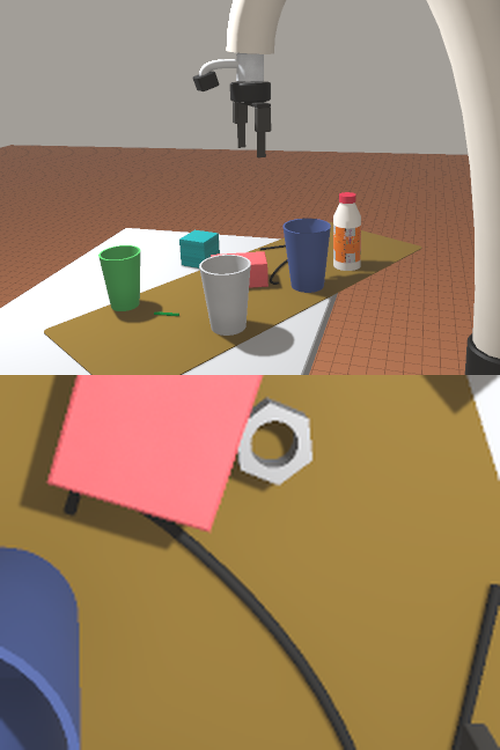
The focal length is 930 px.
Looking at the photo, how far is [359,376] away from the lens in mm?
338

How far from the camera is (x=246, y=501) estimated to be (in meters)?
0.350

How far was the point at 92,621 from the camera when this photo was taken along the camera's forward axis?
361mm

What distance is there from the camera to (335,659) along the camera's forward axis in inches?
14.69

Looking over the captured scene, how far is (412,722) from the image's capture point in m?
0.384

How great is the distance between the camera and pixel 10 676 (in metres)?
0.361

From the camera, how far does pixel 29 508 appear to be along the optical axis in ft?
1.130
